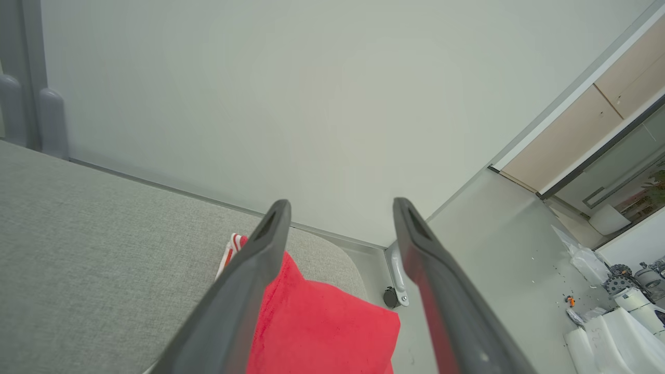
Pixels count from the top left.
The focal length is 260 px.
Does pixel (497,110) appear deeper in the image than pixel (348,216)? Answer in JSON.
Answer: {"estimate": false}
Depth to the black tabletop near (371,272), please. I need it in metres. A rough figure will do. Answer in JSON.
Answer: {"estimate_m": null}
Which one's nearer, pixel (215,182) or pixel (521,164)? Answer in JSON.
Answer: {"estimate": "pixel (215,182)"}
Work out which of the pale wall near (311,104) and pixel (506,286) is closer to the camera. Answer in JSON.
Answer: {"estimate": "pale wall near (311,104)"}
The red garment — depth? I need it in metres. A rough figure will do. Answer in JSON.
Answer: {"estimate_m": 0.22}
